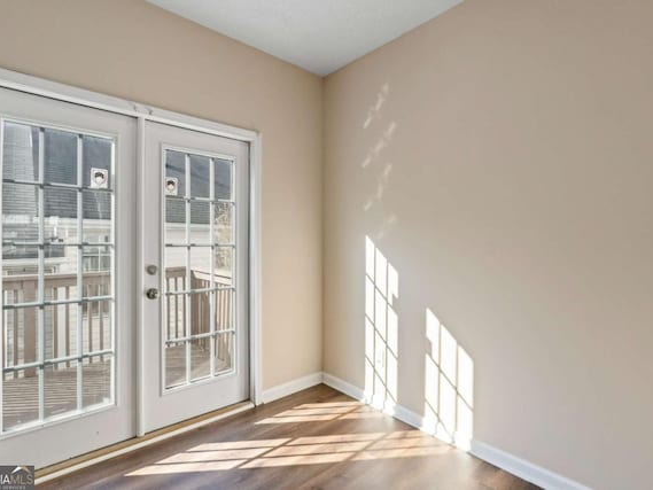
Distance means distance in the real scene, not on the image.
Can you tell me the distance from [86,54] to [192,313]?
5.49 ft

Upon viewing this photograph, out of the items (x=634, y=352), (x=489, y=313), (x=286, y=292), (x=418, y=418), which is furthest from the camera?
(x=286, y=292)

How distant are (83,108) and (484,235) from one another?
7.88 feet

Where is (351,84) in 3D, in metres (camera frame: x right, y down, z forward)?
(0.20, -1.30, 2.91)

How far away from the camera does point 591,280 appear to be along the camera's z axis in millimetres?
1705

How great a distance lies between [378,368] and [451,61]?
2.18 metres

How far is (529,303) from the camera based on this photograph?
191 cm

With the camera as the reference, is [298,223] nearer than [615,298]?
No

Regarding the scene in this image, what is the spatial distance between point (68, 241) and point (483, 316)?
2.41 meters

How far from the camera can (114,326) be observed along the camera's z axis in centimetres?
219

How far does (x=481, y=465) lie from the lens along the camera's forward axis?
2.03 meters

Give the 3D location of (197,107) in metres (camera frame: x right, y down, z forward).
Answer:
(-0.87, -0.93, 2.44)

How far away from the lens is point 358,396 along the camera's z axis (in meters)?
2.90

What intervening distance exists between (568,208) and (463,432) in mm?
1433

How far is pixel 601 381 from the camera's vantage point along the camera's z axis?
1.68 m

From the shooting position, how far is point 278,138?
288 cm

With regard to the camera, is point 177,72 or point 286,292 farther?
point 286,292

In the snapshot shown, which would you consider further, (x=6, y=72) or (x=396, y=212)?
(x=396, y=212)

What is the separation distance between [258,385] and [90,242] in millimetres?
1548

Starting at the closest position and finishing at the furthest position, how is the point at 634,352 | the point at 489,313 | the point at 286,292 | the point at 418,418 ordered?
the point at 634,352 < the point at 489,313 < the point at 418,418 < the point at 286,292

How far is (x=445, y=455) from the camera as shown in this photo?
6.99ft

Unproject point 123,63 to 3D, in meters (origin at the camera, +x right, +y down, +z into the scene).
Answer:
(-1.20, -1.07, 2.13)

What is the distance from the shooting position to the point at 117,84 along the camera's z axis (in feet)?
6.93
